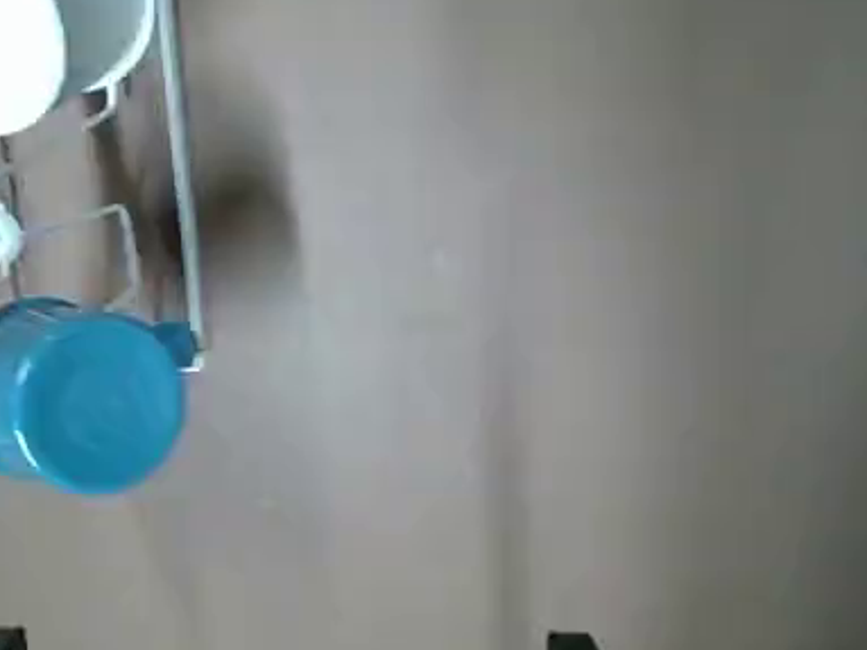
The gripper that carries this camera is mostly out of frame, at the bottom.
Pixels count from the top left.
Along the approach vector, what's the offset from the TCP to the blue cup near <69, 399>?
It's 14.2 cm.

Where does the blue cup near <69, 399> lie vertically with respect to the gripper's line of approach, according to the wrist camera?
2.0 cm up.

You're trying to reach the blue cup near <69, 399>. Move left or right?
Left, as far as I can tell.

